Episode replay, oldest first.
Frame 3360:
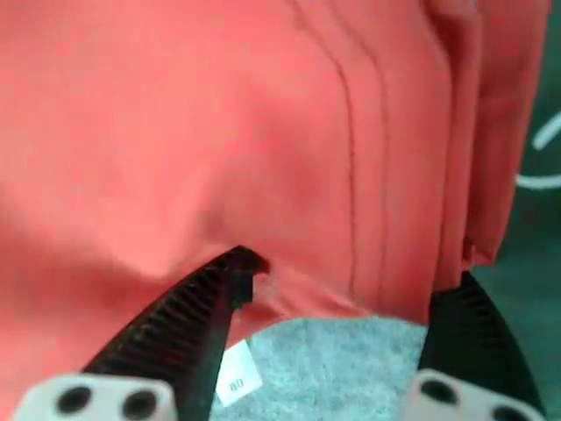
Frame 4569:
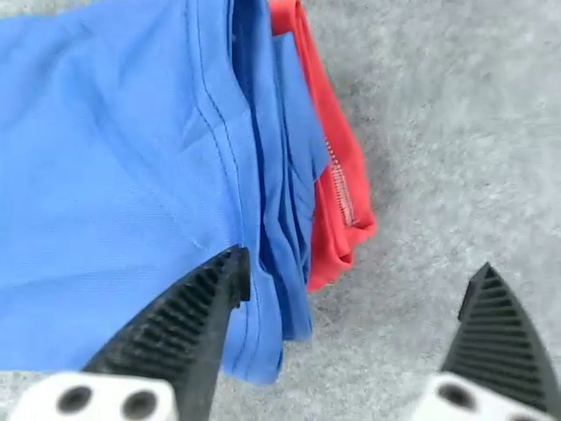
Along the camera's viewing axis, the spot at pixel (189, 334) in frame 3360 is 9cm out.
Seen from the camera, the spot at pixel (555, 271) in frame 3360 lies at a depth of 11cm.
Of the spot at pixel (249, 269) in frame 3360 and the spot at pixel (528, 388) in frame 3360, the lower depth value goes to the spot at pixel (528, 388) in frame 3360.
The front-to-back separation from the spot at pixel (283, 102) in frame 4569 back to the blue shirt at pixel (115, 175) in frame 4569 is 3cm.
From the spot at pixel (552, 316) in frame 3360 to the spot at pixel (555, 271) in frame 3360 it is 2cm.
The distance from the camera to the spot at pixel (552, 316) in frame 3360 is 12cm.
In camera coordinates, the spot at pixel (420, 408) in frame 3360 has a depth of 7cm.
